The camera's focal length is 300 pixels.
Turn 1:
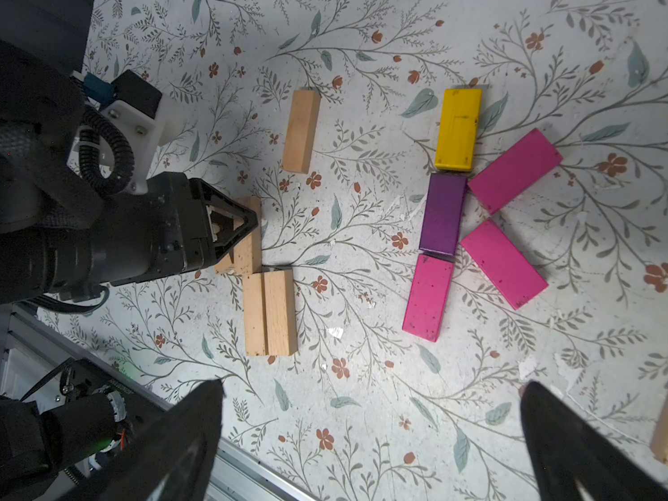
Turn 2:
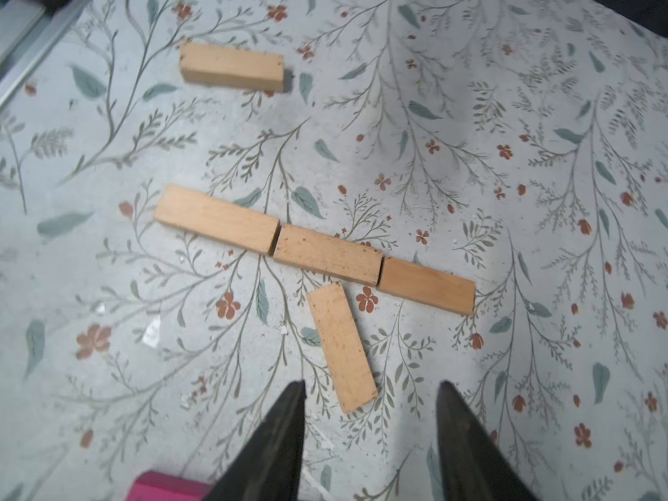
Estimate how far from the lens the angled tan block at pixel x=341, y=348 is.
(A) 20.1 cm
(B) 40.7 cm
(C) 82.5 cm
(A)
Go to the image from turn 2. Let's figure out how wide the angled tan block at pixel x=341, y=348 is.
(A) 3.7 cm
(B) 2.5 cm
(B)
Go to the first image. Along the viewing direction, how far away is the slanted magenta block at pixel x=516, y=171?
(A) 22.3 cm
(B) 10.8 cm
(A)
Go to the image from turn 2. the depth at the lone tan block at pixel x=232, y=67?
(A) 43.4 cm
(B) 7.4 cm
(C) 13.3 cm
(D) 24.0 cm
(D)
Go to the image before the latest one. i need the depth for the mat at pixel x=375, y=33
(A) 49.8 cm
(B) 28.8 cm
(B)
